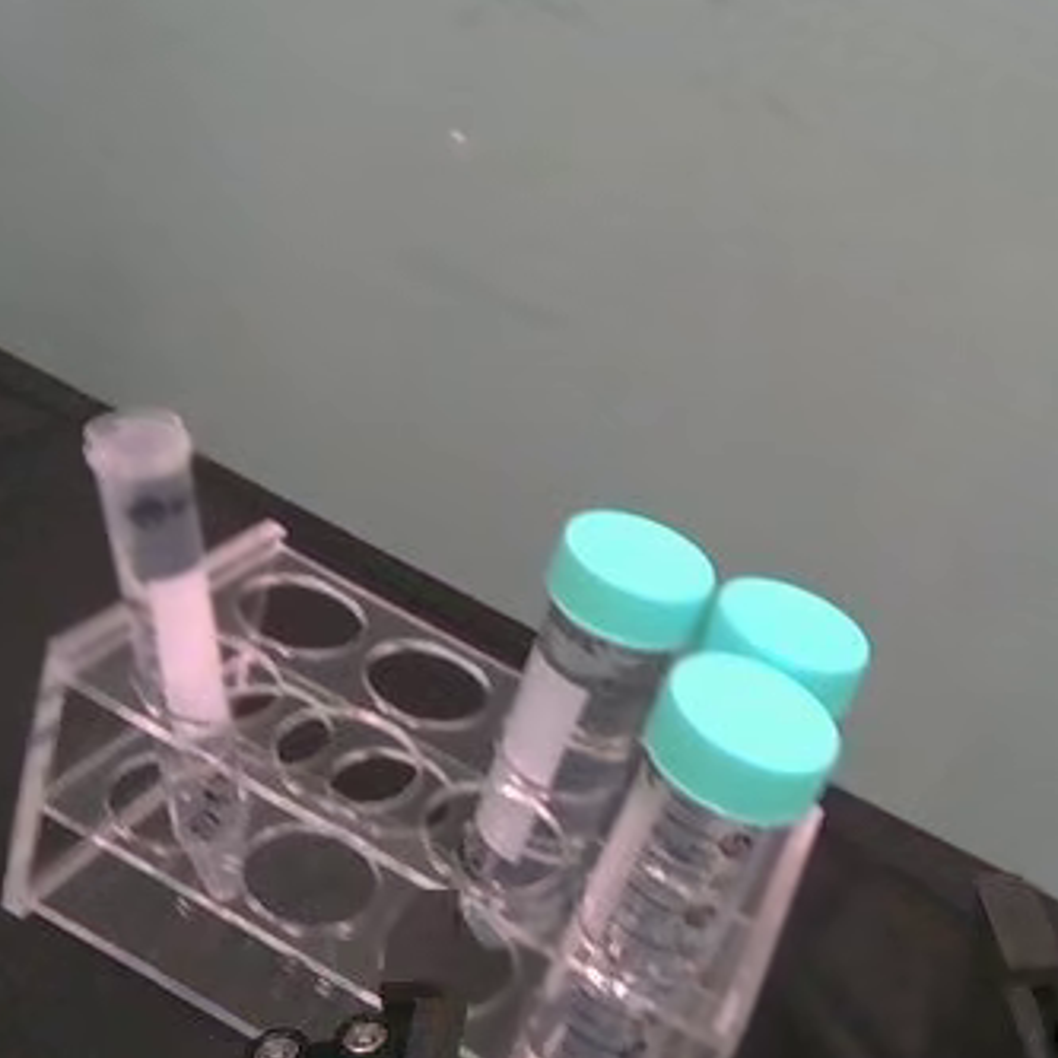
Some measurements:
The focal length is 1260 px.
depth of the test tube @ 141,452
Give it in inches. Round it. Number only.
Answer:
9
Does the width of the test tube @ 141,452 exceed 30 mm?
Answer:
No
